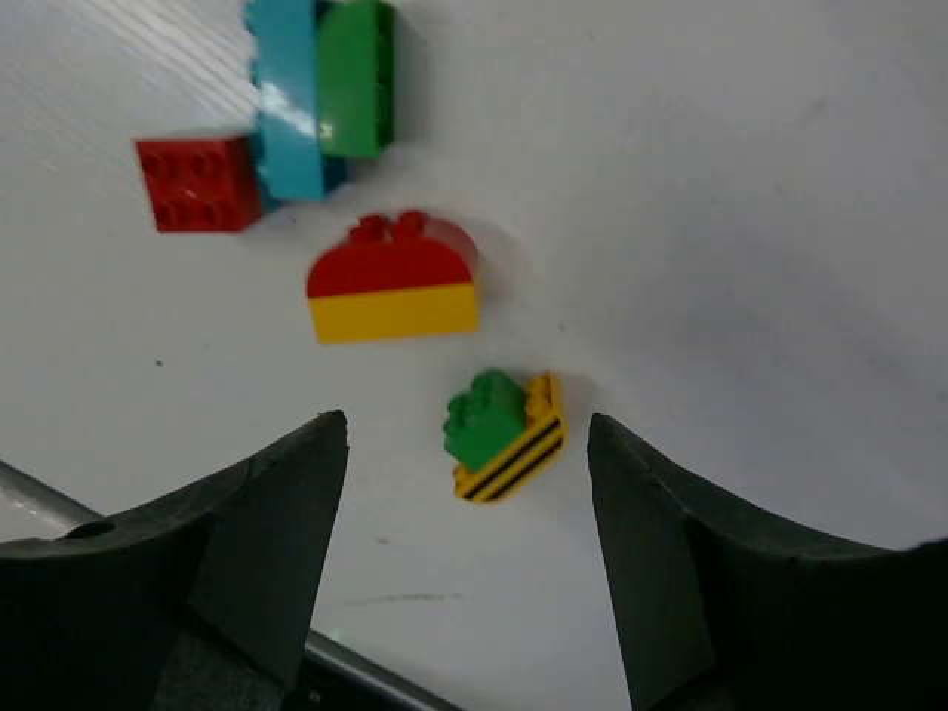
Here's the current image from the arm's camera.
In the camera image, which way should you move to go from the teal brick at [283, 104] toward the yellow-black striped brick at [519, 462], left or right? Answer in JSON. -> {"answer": "right"}
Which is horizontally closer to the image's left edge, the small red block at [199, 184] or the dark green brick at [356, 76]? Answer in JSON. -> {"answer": "the small red block"}
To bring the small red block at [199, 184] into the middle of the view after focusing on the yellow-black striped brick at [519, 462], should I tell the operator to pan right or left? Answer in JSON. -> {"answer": "left"}
